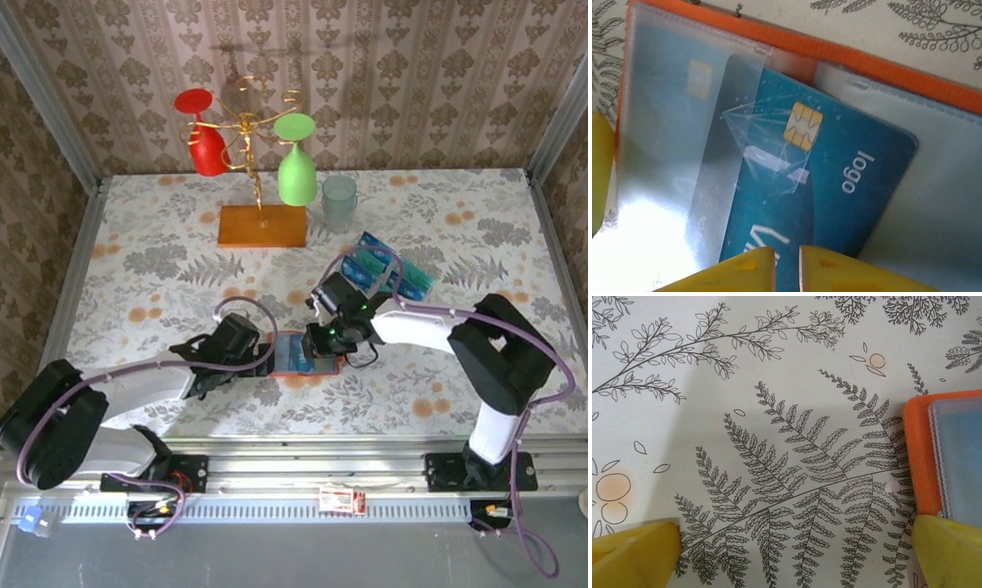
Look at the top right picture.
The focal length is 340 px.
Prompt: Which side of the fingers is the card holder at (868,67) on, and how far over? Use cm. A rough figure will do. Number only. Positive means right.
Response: +2

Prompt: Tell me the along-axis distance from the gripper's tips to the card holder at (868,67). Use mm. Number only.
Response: 15

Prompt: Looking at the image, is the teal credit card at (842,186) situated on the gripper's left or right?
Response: right

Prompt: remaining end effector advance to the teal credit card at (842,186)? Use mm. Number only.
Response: 9

